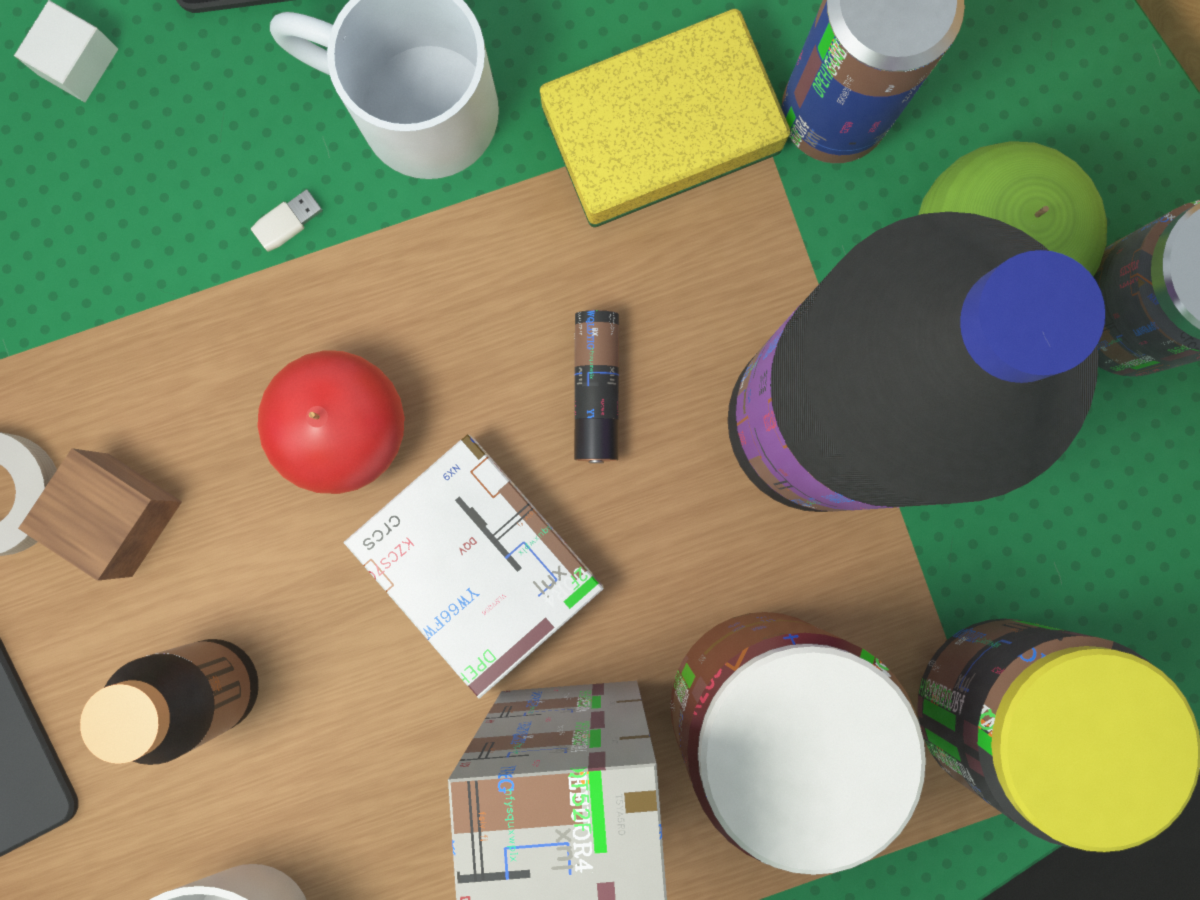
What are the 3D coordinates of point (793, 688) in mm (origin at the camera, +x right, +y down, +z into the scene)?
(70, 87, 464)

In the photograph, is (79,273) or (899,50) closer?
(899,50)

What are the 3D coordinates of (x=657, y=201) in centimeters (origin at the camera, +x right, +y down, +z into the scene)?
(2.8, -12.0, 61.6)

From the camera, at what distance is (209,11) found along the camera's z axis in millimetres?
625

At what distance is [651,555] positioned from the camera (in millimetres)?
610

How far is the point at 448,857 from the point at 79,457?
0.250m

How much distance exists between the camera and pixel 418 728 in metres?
0.605

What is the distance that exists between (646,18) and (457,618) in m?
0.305

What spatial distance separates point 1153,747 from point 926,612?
0.460ft

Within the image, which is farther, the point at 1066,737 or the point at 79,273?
the point at 79,273

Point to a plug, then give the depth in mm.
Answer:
(286,220), 613 mm

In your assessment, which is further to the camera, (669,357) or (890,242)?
(669,357)

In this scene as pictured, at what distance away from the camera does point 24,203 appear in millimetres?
621

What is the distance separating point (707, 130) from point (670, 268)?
0.068 metres

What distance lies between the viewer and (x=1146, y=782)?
1.584 feet

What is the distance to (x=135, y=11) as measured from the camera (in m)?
0.626

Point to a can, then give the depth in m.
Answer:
(863,71), 0.499 m

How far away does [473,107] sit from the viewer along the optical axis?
560 millimetres

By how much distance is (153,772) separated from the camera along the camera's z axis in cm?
60.4
